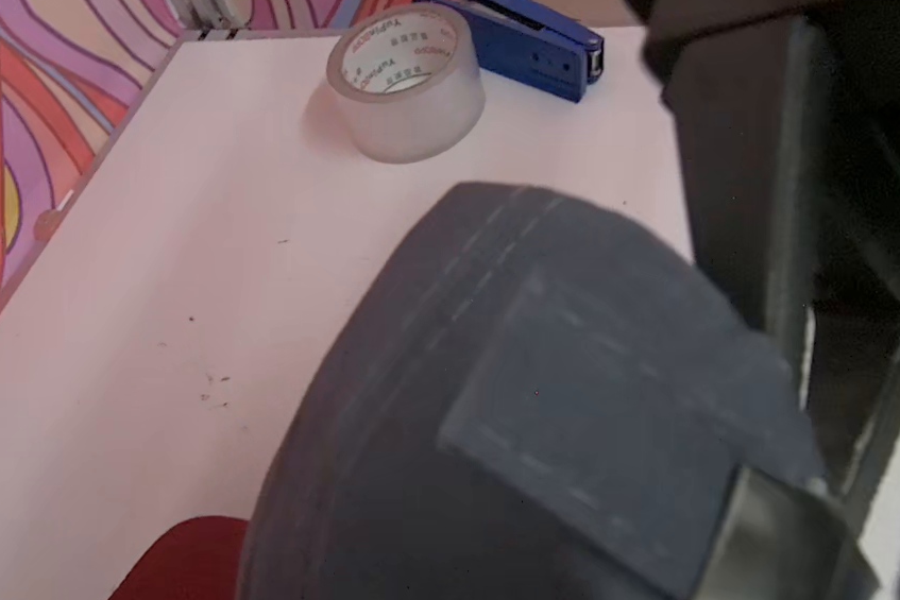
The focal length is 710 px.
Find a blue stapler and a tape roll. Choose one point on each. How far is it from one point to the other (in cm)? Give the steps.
Blue stapler: pixel (537, 45), depth ≈ 47.6 cm
Tape roll: pixel (402, 63), depth ≈ 48.8 cm
Difference in the image plane ≈ 9.2 cm
Depth difference = 48.8 − 47.6 = 1.2 cm
Straight-line distance = √(difference in the image plane² + depth difference²) = √(9.2² + 1.2²) = 9.3 cm
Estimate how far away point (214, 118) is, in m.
0.542
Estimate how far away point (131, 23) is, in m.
0.606
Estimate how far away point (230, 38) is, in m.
0.645
